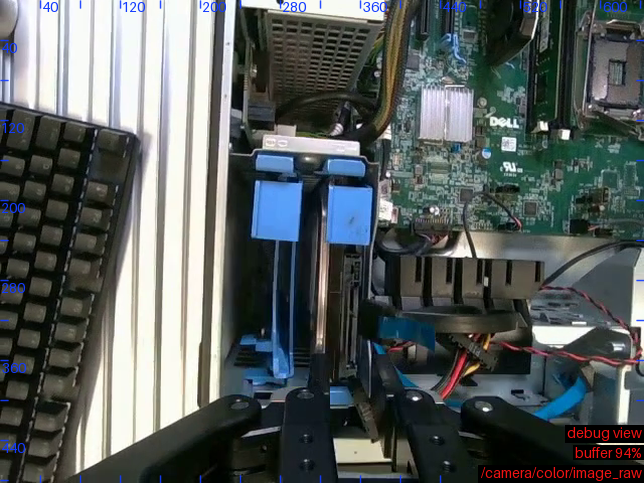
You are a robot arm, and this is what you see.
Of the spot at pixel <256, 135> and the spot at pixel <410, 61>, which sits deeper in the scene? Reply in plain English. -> Of the pair the spot at pixel <256, 135> and the spot at pixel <410, 61>, the one farther out is the spot at pixel <410, 61>.
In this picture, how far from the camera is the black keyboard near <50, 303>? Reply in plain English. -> From the viewpoint of this photo, the black keyboard near <50, 303> is 29.3 centimetres away.
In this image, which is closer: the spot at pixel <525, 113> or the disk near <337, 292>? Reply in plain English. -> When the spot at pixel <525, 113> and the disk near <337, 292> are compared by distance to the camera, the closer is the disk near <337, 292>.
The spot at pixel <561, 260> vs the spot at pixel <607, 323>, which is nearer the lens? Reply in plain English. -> Looking at the spot at pixel <561, 260> and the spot at pixel <607, 323>, what sits nearer the lens is the spot at pixel <607, 323>.
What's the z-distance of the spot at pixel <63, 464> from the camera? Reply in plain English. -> The estimated depth of the spot at pixel <63, 464> from the camera is 31.1 centimetres.
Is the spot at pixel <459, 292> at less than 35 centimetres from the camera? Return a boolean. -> True
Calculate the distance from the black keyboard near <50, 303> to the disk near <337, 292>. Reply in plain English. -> The black keyboard near <50, 303> and the disk near <337, 292> sit about 23.4 centimetres from each other.
